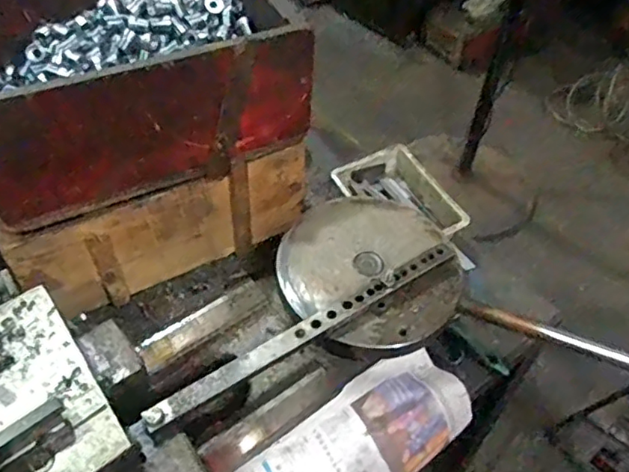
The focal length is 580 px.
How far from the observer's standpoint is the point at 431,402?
633 millimetres

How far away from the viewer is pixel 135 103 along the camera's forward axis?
54.6 cm

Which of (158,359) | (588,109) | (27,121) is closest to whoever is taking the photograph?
(27,121)

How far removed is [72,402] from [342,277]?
0.274 m

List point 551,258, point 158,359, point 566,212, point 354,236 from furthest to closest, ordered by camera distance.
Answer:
point 566,212 → point 551,258 → point 354,236 → point 158,359

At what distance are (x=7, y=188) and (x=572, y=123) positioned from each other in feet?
7.091

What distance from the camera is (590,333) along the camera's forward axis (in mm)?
1577

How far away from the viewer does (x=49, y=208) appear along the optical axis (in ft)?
1.910

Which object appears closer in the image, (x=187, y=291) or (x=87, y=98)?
(x=87, y=98)

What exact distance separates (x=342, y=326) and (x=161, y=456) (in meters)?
0.194

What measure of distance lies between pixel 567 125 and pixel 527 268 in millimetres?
898

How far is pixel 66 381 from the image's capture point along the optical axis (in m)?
0.459

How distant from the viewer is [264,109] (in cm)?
62.5

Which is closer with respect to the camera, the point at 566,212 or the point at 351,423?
the point at 351,423

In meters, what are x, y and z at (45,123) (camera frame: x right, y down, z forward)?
(-0.243, -0.102, 0.512)

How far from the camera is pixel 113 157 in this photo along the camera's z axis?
0.577m

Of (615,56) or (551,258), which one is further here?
(615,56)

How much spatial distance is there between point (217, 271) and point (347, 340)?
0.922ft

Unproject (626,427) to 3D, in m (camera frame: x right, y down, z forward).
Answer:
(0.379, 0.231, 0.721)

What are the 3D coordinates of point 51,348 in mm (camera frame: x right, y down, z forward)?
(-216, 93, 479)

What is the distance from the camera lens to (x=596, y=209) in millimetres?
1885

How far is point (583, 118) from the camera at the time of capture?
2.214 m
